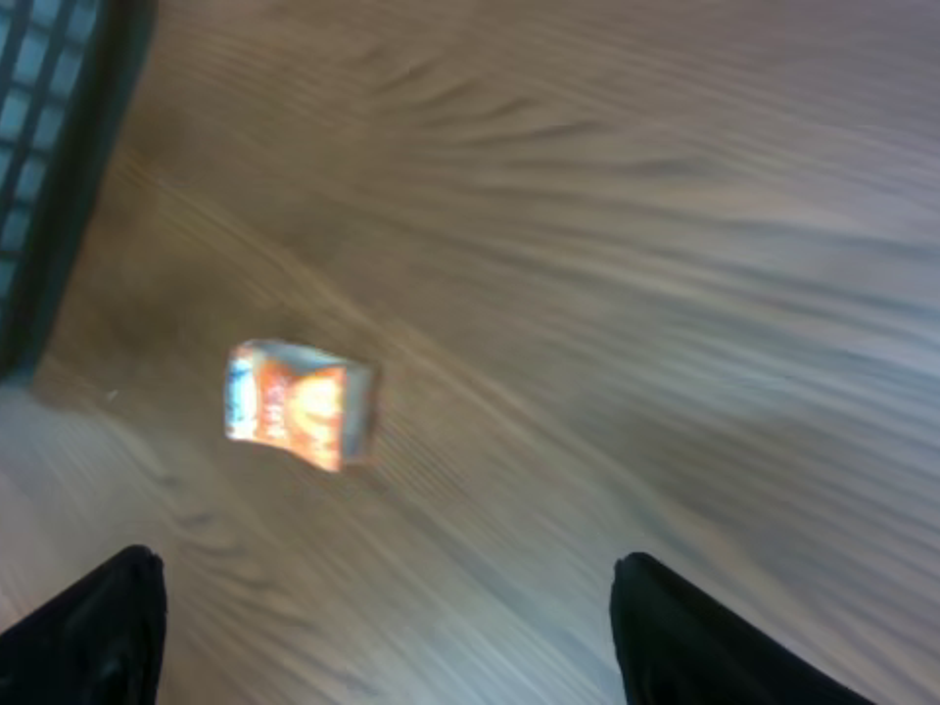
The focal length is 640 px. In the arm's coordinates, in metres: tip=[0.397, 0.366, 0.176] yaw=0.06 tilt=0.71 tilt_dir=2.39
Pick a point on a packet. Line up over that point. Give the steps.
Packet: pixel (298, 390)
Spot straight below the gripper: (642, 464)
Gap right in the image ~ -0.153 m
Gap up in the image ~ 0.028 m
Image right, in the arm's axes = (cos(yaw), sin(yaw)) = (cos(0.06), sin(0.06)) = (0.998, 0.060)
Image up, in the arm's axes = (-sin(yaw), cos(yaw)) = (-0.060, 0.998)
Move = gap right * image right + gap up * image up = -0.153 * (0.998, 0.060) + 0.028 * (-0.060, 0.998) = (-0.154, 0.019) m
New position = tip + move = (0.397, 0.366) + (-0.154, 0.019) = (0.243, 0.385) m
Distance to move = sqrt((-0.154)**2 + 0.019**2) = 0.155 m
Lined up to begin with (within 0.02 m)? 0.155 >= 0.02, so no
